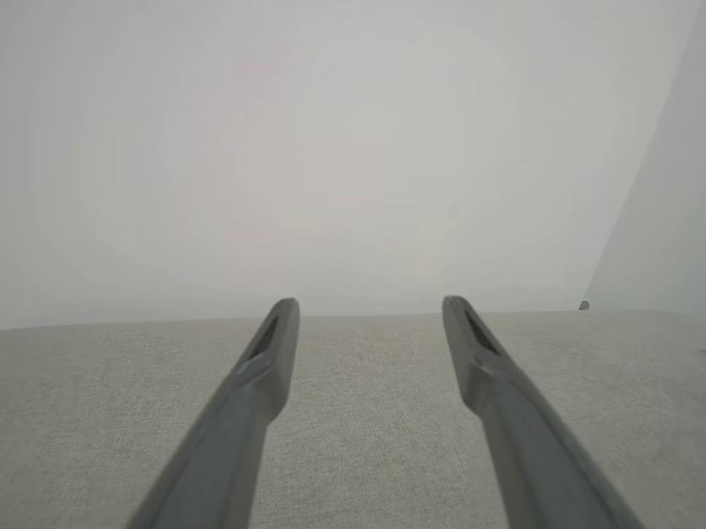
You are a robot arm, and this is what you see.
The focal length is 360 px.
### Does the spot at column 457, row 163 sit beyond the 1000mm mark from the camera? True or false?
False.

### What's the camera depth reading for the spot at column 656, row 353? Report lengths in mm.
415mm.

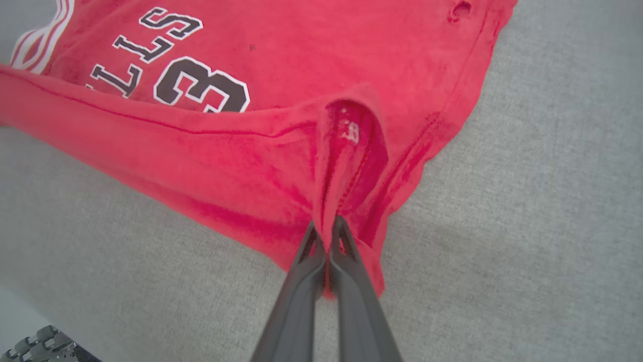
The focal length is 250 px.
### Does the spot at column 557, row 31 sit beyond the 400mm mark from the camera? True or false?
False.

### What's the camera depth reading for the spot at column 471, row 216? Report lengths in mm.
150mm.

